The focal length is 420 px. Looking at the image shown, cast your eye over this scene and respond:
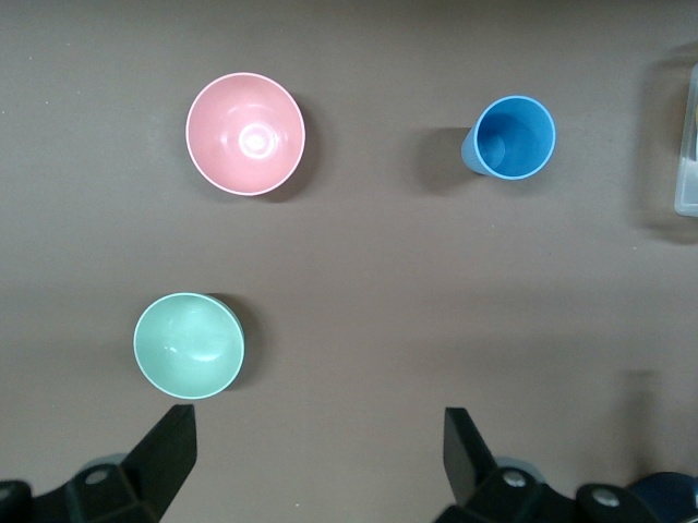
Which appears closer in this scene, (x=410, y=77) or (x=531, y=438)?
(x=410, y=77)

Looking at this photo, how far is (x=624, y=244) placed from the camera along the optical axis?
0.543m

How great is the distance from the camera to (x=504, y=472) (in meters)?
0.107

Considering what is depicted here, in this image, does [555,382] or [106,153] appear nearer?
[106,153]

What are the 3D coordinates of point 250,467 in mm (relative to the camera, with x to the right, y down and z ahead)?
(-143, 288, 590)

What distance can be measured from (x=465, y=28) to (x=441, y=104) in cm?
9.3

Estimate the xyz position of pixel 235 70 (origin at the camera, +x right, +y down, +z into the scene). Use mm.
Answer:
(-143, -238, 516)

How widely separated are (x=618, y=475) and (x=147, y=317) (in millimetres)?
671

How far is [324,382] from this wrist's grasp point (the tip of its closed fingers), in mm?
421

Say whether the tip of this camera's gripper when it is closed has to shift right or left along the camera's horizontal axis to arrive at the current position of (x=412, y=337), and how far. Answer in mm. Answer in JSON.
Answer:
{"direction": "right", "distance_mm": 92}

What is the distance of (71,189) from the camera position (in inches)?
21.13

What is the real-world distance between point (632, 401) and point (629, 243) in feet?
0.716

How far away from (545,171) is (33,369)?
2.398 feet

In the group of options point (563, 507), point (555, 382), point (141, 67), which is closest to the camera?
point (563, 507)

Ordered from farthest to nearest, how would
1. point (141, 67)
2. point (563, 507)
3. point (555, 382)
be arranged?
1. point (555, 382)
2. point (141, 67)
3. point (563, 507)

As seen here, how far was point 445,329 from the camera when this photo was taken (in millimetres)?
560

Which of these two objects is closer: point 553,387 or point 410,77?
point 410,77

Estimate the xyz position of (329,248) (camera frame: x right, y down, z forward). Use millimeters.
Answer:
(-28, -18, 546)

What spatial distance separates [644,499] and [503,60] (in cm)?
59.9

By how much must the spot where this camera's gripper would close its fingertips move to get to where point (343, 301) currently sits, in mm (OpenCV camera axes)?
(-1, -10, 391)

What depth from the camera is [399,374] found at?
568mm

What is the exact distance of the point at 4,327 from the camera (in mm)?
563

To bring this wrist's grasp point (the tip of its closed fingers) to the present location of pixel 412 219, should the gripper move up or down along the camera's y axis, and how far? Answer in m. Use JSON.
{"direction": "up", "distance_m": 0.116}

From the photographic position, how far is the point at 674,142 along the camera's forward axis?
1.723ft

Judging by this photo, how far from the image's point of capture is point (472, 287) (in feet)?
1.809

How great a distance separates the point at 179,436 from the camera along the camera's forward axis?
135mm

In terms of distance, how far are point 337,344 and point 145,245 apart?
28.3cm
